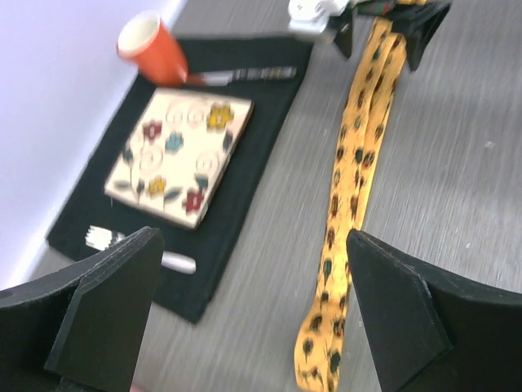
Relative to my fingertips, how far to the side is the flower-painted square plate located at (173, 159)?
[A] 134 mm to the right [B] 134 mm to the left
B
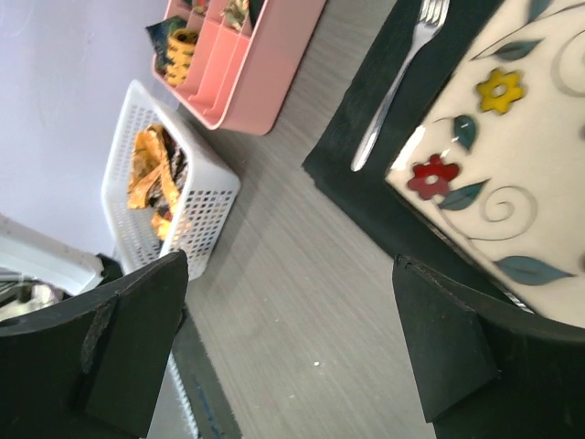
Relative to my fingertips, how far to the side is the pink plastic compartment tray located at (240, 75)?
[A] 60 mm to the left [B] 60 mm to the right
A
